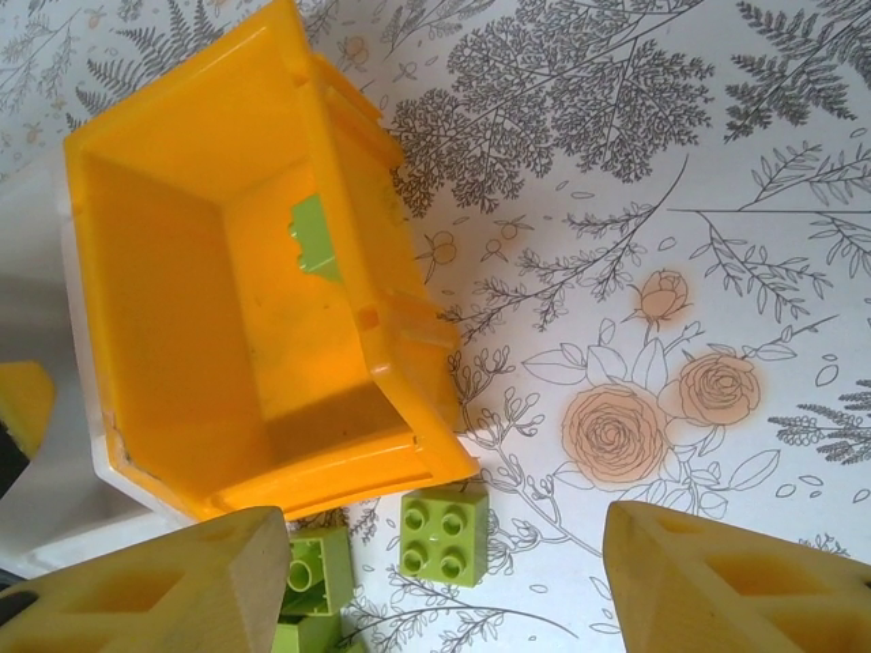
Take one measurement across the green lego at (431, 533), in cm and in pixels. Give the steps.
Actual size ≈ 3.4 cm
Edge pixels: (400, 533), (486, 533)
Size in the image = 486 - 400 = 86 px
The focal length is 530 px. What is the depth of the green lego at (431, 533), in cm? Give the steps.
Depth = focal length * actual size / size in the image = 530 * 3.4 / 86 = 21.0 cm
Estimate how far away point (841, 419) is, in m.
0.178
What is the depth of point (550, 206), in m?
0.222
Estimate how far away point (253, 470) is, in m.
0.237
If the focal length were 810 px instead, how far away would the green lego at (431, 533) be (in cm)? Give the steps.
Depth = focal length * actual size / size in the image = 810 * 3.4 / 86 = 32.0 cm
